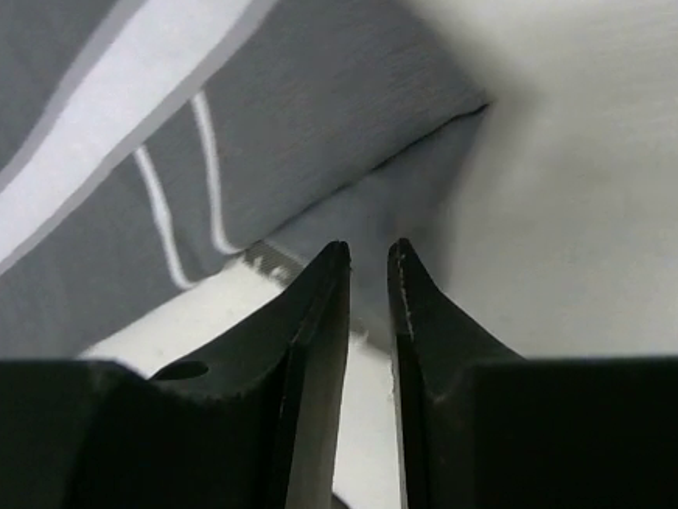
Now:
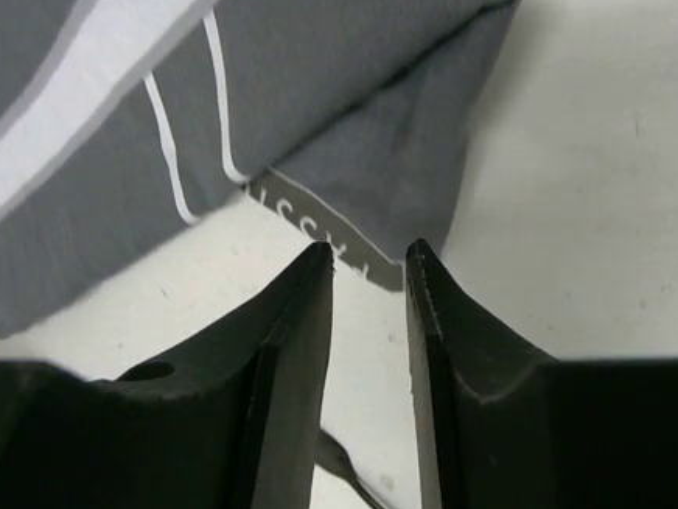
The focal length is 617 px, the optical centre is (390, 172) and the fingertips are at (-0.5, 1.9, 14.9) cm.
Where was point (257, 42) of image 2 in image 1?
[247, 122]
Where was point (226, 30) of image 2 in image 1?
[216, 108]
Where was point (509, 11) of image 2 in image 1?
[478, 120]
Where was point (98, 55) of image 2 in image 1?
[88, 127]
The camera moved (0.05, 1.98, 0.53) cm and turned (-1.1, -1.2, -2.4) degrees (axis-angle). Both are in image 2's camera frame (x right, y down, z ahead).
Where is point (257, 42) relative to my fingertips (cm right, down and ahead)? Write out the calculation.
Match in image 1: (247, 122)
Lens distortion: small
Without the rotation = (247, 122) rotated by (1.1, 1.2, 2.4) degrees = (263, 105)
Disparity in y = 105 - 42 = 63 px
Pixels from centre = 105 - 172 = -67 px
Depth = (focal length · move down - pixels from centre · move ahead) / disparity = (617 · 1.98 - (-67) · 0.53) / 63 = (1221.66 - (-35.51)) / 63 = 1257.17 / 63 = 20.0 cm
Right of the camera = (x - centre x) · depth / focal length = (257 - 390) · 20.0 / 617 = -4.3 cm
Down from the camera = (y - centre y) · depth / focal length = (42 - 172) · 20.0 / 617 = -4.2 cm
From the fingertips = (right, down, depth) - fingertips = (-4.3, -4.2, 20.0) - (-0.5, 1.9, 14.9) = (-3.8, -6.1, 5.1) cm
Between the fingers? no
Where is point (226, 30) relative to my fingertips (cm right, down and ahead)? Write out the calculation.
Match in image 1: (216, 108)
Lens distortion: small
Without the rotation = (216, 108) rotated by (1.1, 1.2, 2.4) degrees = (233, 89)
Disparity in y = 89 - 30 = 59 px
Pixels from centre = 89 - 172 = -83 px
Depth = (focal length · move down - pixels from centre · move ahead) / disparity = (617 · 1.98 - (-83) · 0.53) / 59 = (1221.66 - (-43.99)) / 59 = 1265.65 / 59 = 21.5 cm
Right of the camera = (x - centre x) · depth / focal length = (226 - 390) · 21.5 / 617 = -5.7 cm
Down from the camera = (y - centre y) · depth / focal length = (30 - 172) · 21.5 / 617 = -4.9 cm
From the fingertips = (right, down, depth) - fingertips = (-5.7, -4.9, 21.5) - (-0.5, 1.9, 14.9) = (-5.2, -6.8, 6.6) cm
Between the fingers? no
